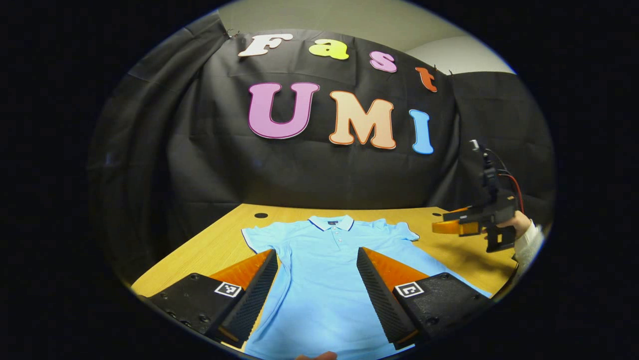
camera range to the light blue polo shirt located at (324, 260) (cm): 32
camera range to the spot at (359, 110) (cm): 64
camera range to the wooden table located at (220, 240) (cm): 35
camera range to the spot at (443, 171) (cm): 73
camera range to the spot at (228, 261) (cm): 27
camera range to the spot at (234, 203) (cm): 65
